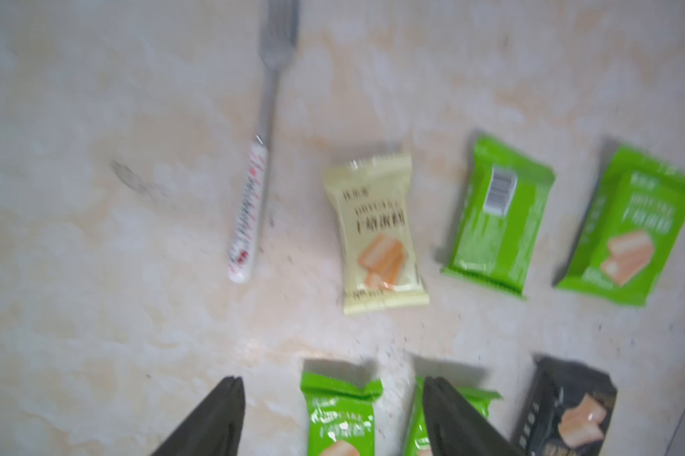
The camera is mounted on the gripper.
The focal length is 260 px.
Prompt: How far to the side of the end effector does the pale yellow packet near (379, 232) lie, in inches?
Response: right by 1.4

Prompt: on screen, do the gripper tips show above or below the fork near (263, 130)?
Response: Below

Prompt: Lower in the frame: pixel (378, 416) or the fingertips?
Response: Pixel (378, 416)

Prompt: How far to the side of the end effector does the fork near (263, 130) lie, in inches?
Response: left by 1.4

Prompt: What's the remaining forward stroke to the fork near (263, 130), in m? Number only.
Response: 0.112

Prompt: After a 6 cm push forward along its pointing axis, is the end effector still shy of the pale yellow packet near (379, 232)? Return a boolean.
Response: True

